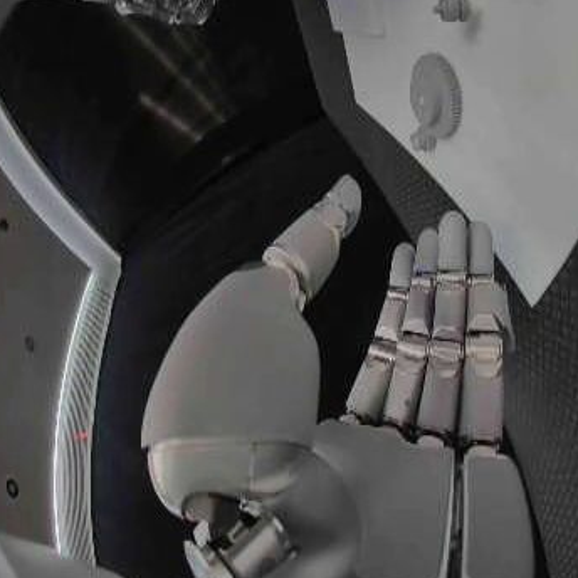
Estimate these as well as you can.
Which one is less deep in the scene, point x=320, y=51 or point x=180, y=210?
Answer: Point x=320, y=51.
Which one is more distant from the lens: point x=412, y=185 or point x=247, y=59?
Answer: Point x=247, y=59.
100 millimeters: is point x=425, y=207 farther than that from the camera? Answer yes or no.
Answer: Yes.
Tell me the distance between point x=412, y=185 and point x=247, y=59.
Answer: 1140 millimeters.
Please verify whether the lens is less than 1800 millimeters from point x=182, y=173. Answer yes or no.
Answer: Yes.
